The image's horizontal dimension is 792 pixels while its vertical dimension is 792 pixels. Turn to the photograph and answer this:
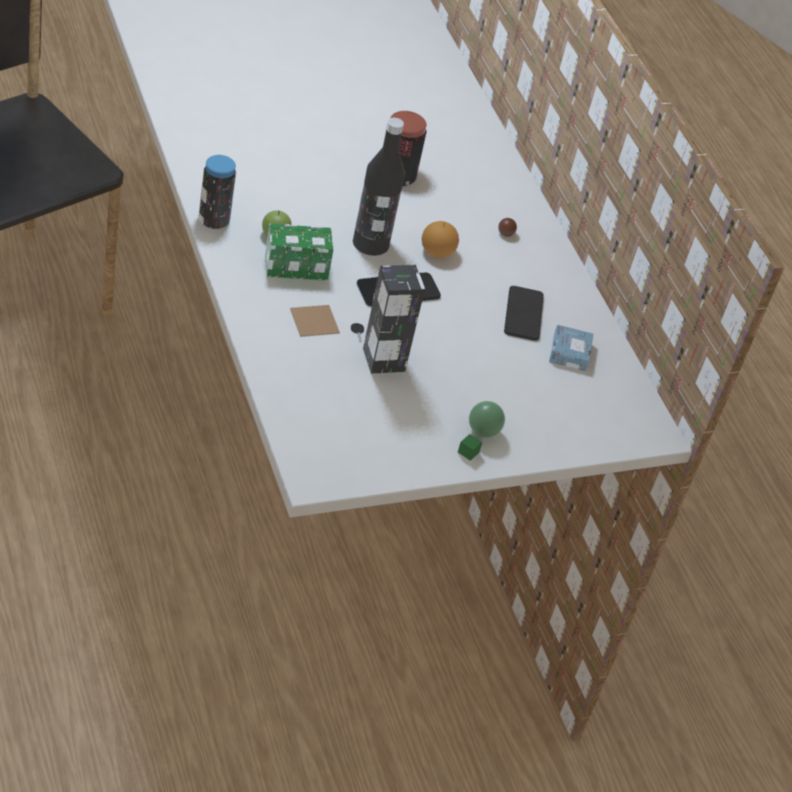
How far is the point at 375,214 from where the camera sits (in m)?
3.342

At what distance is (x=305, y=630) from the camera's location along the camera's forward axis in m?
3.917

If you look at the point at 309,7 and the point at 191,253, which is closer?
the point at 309,7

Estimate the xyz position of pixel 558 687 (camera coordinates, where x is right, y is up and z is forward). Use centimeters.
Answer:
(36.9, -66.0, 386.1)

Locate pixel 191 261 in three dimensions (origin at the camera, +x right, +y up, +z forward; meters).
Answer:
(-0.571, 0.374, 4.749)

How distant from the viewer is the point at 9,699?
365.4cm

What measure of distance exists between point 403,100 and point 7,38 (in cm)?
108.8

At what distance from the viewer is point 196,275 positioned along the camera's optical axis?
471.3cm

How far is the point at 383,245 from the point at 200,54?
739 millimetres

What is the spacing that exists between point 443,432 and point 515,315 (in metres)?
0.366

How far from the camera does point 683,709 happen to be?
393.9cm

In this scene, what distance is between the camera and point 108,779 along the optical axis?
3557 millimetres

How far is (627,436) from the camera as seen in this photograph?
10.401 ft

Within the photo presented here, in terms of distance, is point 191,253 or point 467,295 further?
point 191,253

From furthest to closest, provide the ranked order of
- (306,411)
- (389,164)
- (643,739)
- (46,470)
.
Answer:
(46,470) → (643,739) → (389,164) → (306,411)

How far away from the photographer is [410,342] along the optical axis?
10.293 ft

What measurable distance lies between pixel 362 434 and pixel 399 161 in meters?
0.572
